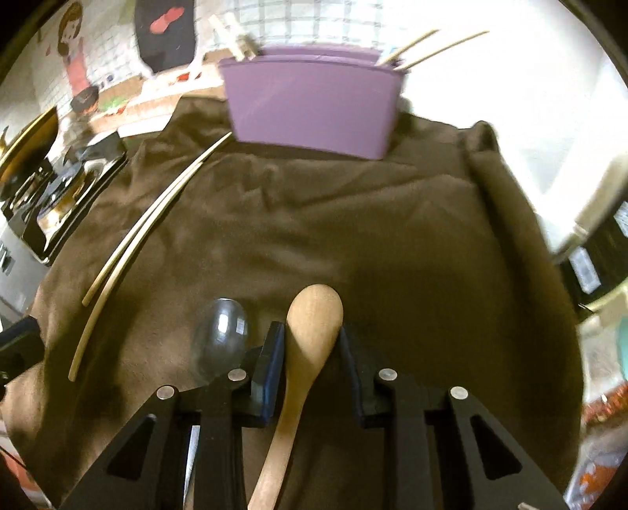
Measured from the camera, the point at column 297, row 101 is 19.2 centimeters away.
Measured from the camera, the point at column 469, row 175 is 20.5 centimeters away.
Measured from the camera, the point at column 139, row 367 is 11.4 centimeters away.
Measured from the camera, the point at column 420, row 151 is 23.1 centimeters away.
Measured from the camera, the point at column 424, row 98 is 25.7 centimeters away.
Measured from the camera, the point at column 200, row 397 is 6.5 centimeters away.
